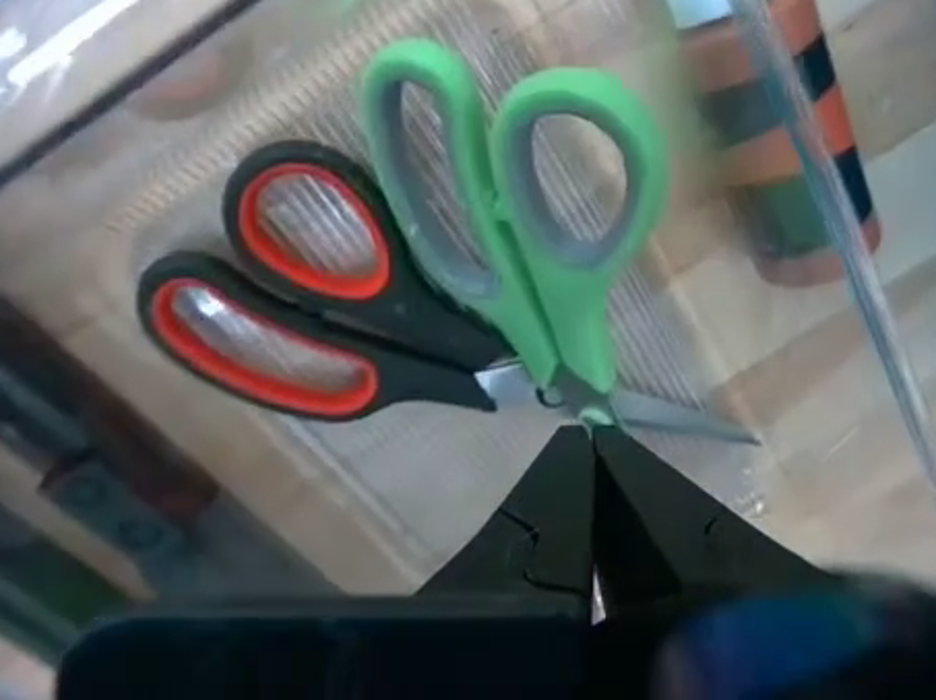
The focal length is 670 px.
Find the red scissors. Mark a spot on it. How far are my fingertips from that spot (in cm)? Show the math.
Where the fingertips would meet: pixel (590, 452), depth ≈ 11.0 cm
Red scissors: pixel (372, 329), depth ≈ 19.0 cm
Ahead = object depth - fingertip depth = 19.0 - 11.0 = 8.0 cm
Right of the fingertips ≈ -5.4 cm
Down from the fingertips ≈ -2.1 cm
Total distance = sqrt(ahead^2 + right^2 + down^2) = sqrt(8.0^2 + (-5.4)^2 + (-2.1)^2) = 9.9 cm
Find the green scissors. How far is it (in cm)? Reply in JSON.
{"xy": [538, 294], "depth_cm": 17.7}
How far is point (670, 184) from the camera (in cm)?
19.8
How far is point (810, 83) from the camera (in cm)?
15.9
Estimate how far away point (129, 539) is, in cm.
19.0
